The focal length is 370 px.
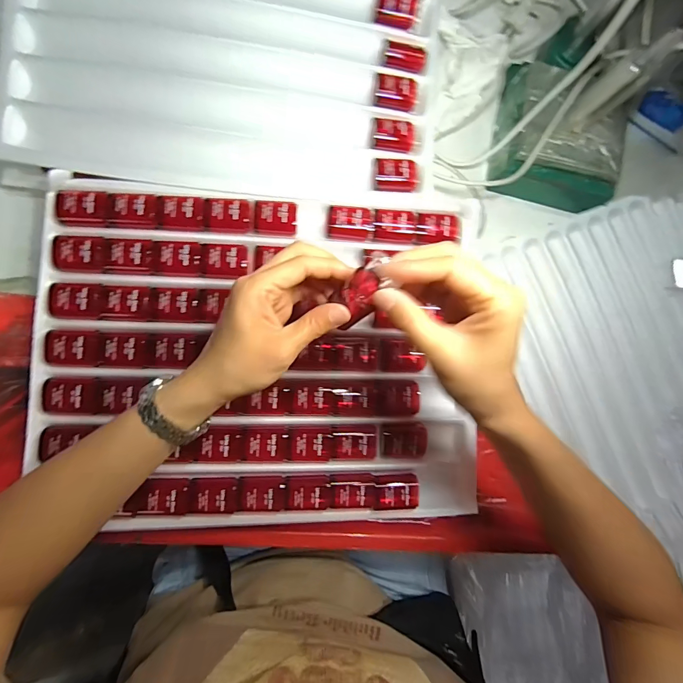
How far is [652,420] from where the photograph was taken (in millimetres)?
384

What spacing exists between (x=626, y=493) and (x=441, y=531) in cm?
18.4

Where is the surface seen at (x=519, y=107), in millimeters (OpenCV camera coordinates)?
(186, -245, 392)

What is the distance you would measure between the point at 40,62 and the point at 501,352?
47.2 centimetres

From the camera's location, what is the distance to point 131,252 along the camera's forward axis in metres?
0.325

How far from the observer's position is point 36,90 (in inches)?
13.66

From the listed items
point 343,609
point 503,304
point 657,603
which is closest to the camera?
point 503,304

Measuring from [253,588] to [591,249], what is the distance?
487mm

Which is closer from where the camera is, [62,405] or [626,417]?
[62,405]

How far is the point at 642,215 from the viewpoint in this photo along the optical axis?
413mm

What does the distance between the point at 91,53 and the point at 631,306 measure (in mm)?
615

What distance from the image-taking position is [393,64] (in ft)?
1.231

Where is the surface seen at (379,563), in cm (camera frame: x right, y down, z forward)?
(4.1, 24.3, 41.1)

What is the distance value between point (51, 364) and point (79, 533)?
14.3cm

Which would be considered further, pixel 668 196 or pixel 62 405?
pixel 668 196

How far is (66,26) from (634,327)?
643 millimetres

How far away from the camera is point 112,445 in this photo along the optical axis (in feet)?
0.800

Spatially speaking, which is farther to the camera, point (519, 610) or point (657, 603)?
point (519, 610)

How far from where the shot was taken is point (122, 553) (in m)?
0.678

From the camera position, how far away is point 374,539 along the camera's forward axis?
15.51 inches

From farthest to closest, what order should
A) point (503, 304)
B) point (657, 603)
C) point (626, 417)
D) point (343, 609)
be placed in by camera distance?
1. point (626, 417)
2. point (343, 609)
3. point (657, 603)
4. point (503, 304)

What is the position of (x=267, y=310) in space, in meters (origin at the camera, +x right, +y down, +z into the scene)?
(-0.048, -0.020, 0.241)

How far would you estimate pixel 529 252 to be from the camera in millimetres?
388
